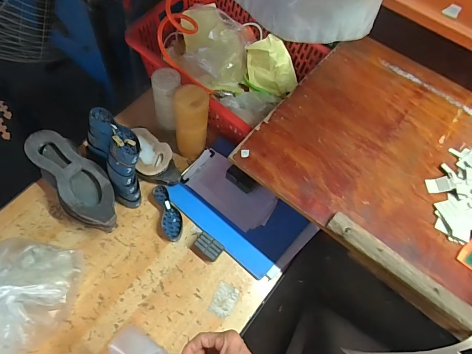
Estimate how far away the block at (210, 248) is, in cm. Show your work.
Opposite edges: (196, 236), (219, 256)
Physical size ≈ 6.8 cm
Size in pixels = √((219 − 196)² + (256 − 236)²) = 30 px
Focal length ≈ 320 px
Depth = focal length × physical size / size in pixels = 320 × 6.8 / 30 = 72.5 cm
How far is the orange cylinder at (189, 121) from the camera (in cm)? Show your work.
Opposite edges: (191, 84), (191, 160)
Physical size ≈ 18.2 cm
Size in pixels = 160 − 84 = 76 px
Depth = focal length × physical size / size in pixels = 320 × 18.2 / 76 = 76.6 cm
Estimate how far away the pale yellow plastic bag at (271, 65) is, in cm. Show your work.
Opposite edges: (271, 34), (271, 94)
Physical size ≈ 16.6 cm
Size in pixels = 94 − 34 = 60 px
Depth = focal length × physical size / size in pixels = 320 × 16.6 / 60 = 88.5 cm
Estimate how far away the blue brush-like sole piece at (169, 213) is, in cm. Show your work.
Opposite edges: (162, 185), (176, 241)
Physical size ≈ 13.8 cm
Size in pixels = √((176 − 162)² + (241 − 185)²) = 58 px
Depth = focal length × physical size / size in pixels = 320 × 13.8 / 58 = 76.1 cm
